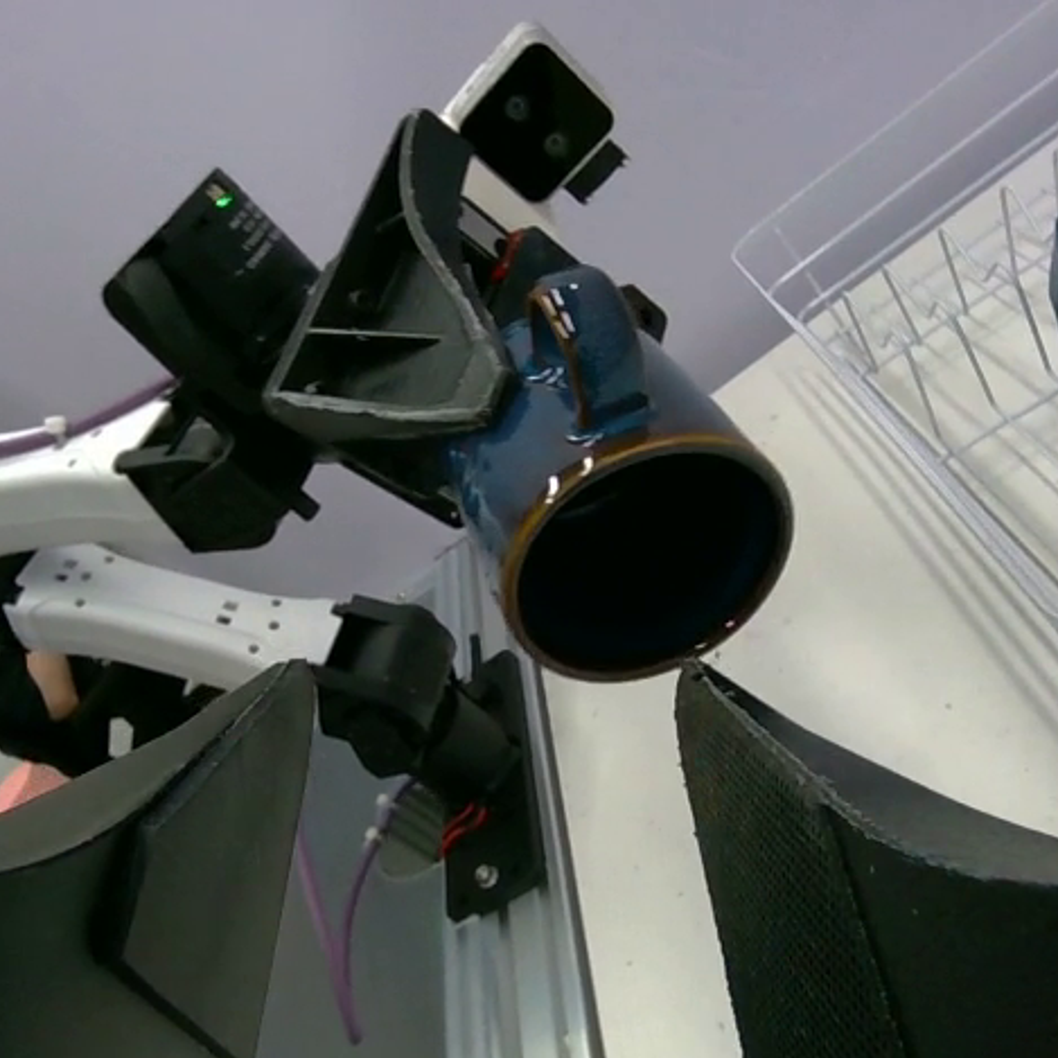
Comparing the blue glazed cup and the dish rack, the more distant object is the dish rack.
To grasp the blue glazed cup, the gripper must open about 55 millimetres.
